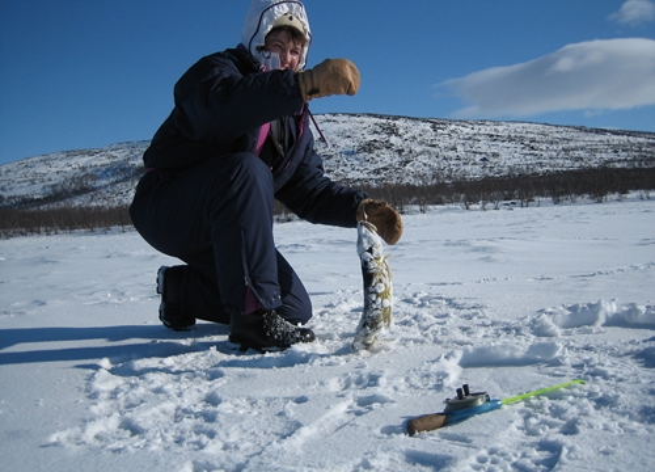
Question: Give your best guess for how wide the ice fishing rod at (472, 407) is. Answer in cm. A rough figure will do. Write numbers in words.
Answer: seven centimetres

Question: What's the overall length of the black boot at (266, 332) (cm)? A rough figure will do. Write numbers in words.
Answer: twenty-eight centimetres

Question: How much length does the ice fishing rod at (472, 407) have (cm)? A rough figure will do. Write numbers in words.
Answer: forty-three centimetres

